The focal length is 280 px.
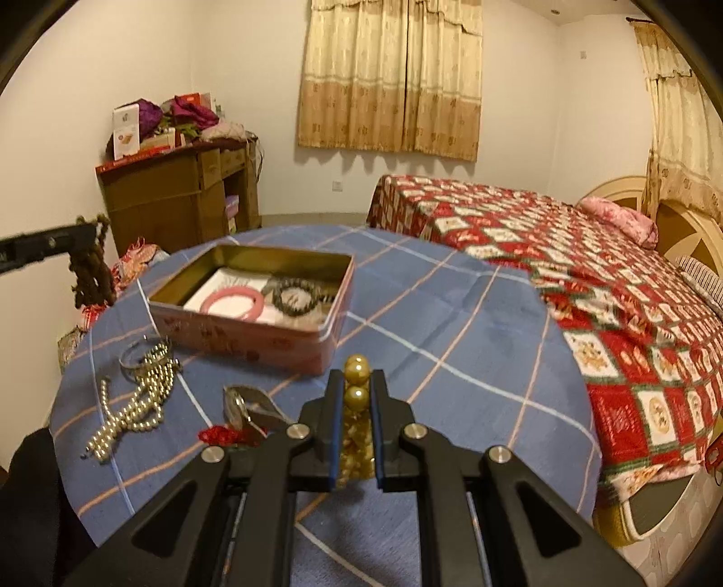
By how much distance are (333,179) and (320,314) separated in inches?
84.72

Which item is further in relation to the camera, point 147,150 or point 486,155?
point 486,155

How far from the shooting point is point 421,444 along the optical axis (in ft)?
0.22

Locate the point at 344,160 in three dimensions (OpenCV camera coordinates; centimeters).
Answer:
(-7.2, -121.9, 206.0)

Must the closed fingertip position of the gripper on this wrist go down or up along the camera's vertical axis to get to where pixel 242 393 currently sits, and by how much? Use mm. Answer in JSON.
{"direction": "down", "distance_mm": 30}

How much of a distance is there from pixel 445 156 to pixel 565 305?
2.23 m

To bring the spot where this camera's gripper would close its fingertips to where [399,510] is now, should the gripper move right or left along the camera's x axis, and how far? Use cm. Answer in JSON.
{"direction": "right", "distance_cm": 2.8}

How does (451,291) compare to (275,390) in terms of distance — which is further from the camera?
(451,291)

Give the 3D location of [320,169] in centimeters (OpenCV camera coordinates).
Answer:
(-26.8, -115.5, 209.0)

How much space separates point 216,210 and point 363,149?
54.30 inches

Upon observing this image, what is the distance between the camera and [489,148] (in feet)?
6.55

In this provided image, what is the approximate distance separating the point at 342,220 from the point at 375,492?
2.37 meters

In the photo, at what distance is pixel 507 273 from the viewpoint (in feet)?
1.14

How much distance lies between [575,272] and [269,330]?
1.745 feet

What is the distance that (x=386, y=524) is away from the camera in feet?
0.42

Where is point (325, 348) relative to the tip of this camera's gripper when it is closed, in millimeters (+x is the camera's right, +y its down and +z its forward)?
(-23, -3, 96)

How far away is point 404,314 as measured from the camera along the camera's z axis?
1.029ft

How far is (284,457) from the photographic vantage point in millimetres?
62

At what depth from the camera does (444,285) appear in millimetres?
366

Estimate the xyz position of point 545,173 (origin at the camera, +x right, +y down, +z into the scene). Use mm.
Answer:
(1990, -1389, 2095)

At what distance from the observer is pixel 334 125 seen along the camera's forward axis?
5.990ft

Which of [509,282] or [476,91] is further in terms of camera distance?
[476,91]

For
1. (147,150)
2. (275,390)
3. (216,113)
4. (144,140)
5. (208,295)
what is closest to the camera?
(275,390)

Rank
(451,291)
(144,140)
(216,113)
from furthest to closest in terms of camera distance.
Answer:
(216,113)
(144,140)
(451,291)

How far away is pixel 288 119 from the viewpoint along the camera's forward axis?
179.9 cm

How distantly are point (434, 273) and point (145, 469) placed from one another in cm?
41.0

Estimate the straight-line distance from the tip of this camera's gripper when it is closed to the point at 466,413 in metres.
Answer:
0.12
